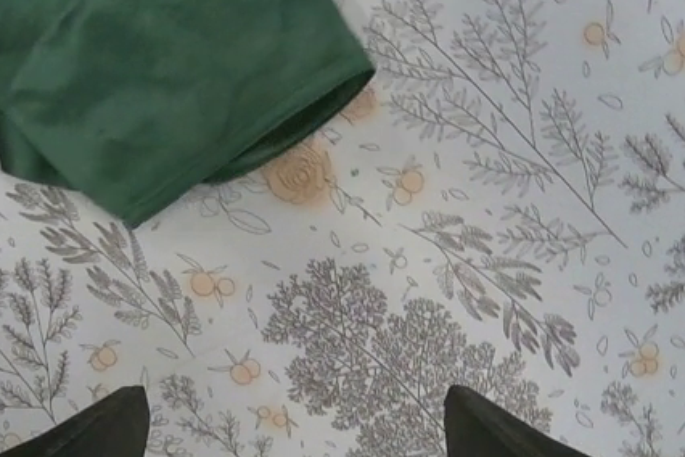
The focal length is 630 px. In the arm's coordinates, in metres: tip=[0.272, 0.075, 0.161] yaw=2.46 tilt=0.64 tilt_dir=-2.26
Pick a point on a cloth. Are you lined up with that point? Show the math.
Cloth: pixel (147, 63)
Going straight down, the gripper lands at: (298, 285)
Gap right in the image ≈ -0.065 m
Gap up in the image ≈ 0.097 m
Image right, in the arm's axes = (cos(yaw), sin(yaw)) = (cos(2.46), sin(2.46)) = (-0.777, 0.630)
Image up, in the arm's axes = (-sin(yaw), cos(yaw)) = (-0.630, -0.777)
Move = gap right · image right + gap up · image up = -0.065 · (-0.777, 0.630) + 0.097 · (-0.630, -0.777) = (-0.011, -0.116) m
Target = tip + move = (0.272, 0.075) + (-0.011, -0.116) = (0.261, -0.041) m
Distance to move = √((-0.011)² + (-0.116)²) = 0.117 m
Lined up (within 0.02 m)? 0.117 ≥ 0.02, so no
